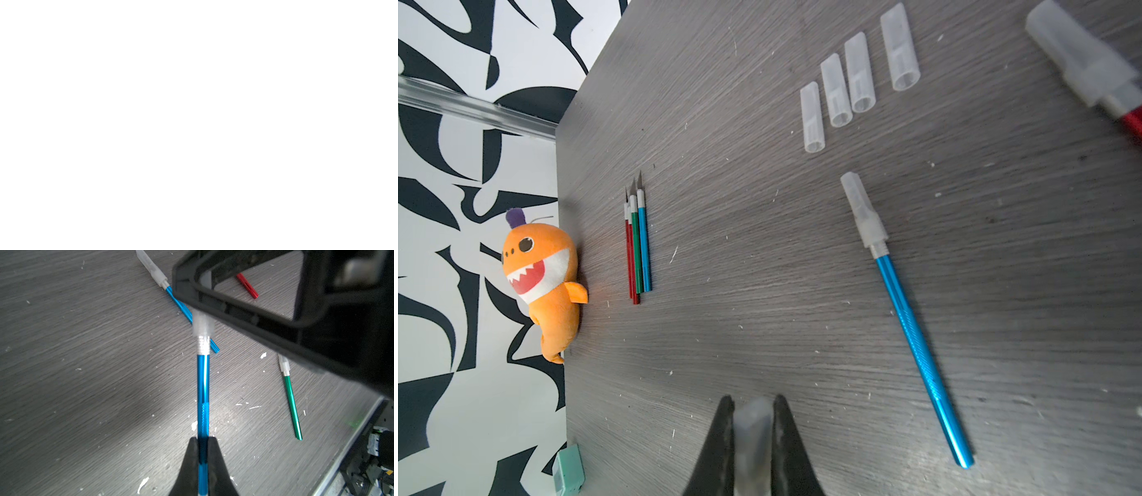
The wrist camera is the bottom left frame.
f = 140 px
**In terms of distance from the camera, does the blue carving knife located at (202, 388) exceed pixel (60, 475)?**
No.

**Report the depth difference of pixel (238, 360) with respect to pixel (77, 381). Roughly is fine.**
About 6 cm.

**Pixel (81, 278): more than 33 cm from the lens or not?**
No.

